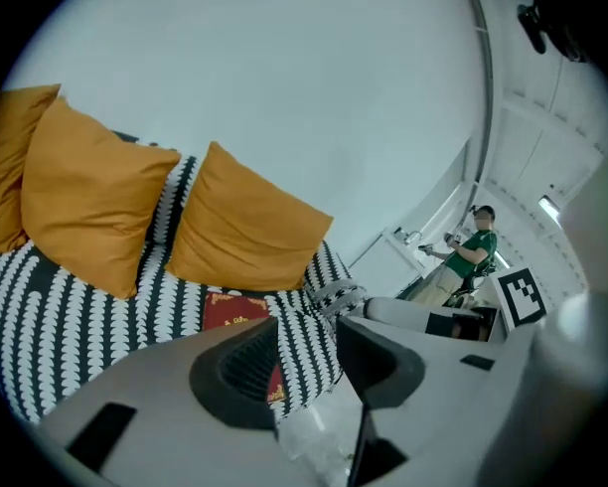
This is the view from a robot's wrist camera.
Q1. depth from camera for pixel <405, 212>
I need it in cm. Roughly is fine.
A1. approx. 124 centimeters

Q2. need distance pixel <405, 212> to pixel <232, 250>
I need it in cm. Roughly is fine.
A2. approx. 146 centimeters

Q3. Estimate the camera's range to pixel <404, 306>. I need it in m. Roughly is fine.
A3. approx. 0.11 meters

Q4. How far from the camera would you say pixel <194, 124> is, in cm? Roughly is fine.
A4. approx. 32 centimeters

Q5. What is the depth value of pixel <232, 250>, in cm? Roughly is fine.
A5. approx. 41 centimeters

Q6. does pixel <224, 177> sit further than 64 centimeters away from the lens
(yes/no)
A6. no

